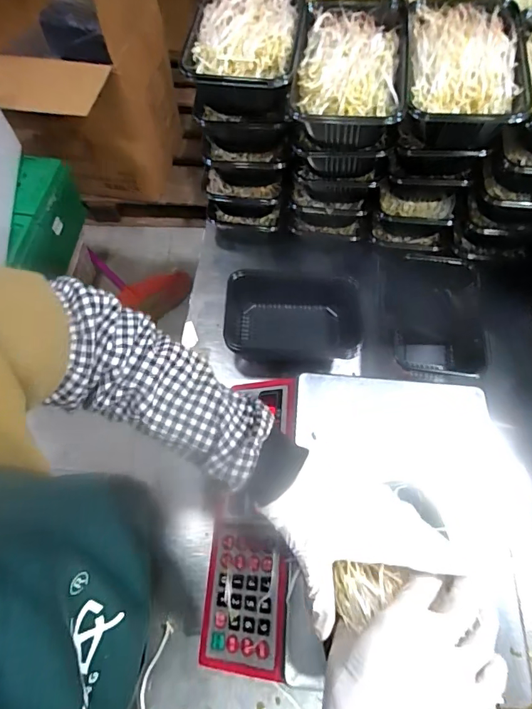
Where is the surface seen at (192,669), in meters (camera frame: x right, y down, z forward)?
(-0.081, 0.337, 0.523)

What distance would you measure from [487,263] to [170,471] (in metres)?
0.533

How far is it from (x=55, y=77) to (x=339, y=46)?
992 mm

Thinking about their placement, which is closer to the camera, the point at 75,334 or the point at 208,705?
the point at 75,334

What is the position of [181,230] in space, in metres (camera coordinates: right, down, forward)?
(-0.331, -0.488, 1.706)

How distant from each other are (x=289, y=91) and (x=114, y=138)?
110.5 cm

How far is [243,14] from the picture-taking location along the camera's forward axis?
45.8 cm

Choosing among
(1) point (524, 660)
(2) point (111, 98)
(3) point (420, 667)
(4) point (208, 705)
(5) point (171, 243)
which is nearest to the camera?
(3) point (420, 667)

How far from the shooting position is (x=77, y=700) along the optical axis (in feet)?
0.791

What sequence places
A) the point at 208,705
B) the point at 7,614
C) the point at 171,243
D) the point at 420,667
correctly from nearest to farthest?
the point at 7,614 < the point at 420,667 < the point at 208,705 < the point at 171,243

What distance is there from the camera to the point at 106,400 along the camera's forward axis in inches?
14.06

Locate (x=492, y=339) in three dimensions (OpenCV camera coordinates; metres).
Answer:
(0.330, -0.026, 0.657)

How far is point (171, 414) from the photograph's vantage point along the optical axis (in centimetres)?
36.3

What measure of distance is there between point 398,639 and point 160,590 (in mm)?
305

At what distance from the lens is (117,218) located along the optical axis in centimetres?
170.5

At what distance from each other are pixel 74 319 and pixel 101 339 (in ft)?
0.082

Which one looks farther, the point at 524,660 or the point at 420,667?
the point at 524,660

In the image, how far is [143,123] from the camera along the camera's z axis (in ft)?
4.209

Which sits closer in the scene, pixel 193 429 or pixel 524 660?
pixel 193 429

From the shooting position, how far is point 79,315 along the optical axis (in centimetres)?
33.5

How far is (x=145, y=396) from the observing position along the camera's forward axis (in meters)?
0.353

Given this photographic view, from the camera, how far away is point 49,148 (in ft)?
4.644

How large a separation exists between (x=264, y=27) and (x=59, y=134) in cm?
117.9
